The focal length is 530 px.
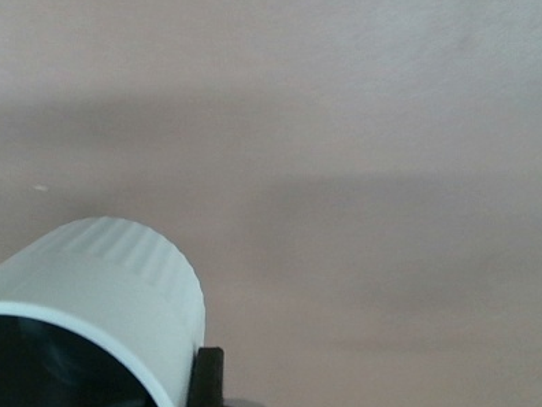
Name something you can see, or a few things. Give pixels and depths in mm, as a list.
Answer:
- cup (107, 291): 150 mm

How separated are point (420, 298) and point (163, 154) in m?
0.183

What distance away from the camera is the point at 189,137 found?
0.312 meters

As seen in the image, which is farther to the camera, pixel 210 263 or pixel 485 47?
pixel 210 263

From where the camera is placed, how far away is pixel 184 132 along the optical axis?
312 millimetres

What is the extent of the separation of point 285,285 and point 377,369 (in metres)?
0.083

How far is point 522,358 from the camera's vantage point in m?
0.352

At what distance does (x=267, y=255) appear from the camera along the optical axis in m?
0.332

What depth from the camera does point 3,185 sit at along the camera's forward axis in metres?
0.318

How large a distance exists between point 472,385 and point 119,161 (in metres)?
0.267

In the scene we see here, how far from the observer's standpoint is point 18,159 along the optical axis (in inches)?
12.36

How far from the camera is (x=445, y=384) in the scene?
357 millimetres

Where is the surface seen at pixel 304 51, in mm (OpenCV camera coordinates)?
(19, -87, 301)

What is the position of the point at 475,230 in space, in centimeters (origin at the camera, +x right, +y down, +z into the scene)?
(12.2, 1.6, 33.0)

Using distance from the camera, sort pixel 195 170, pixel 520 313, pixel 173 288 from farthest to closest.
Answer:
pixel 520 313
pixel 195 170
pixel 173 288

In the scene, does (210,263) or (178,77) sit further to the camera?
(210,263)

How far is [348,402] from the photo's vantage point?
0.360m

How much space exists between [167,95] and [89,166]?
0.066 m
